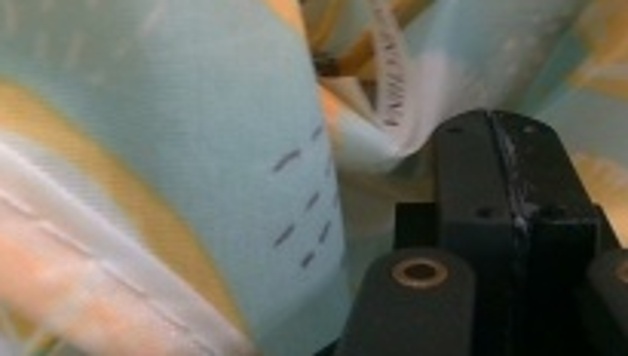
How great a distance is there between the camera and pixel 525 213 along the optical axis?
7.8 centimetres

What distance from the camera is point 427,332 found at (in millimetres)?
64

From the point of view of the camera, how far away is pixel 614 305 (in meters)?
0.065

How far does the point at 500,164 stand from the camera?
9.0cm

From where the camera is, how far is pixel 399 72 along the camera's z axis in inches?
4.33

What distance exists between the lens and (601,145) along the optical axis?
3.83 inches

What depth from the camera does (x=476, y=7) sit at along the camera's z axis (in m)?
0.094

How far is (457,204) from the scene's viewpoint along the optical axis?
0.082 m

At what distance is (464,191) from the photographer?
8.4 centimetres
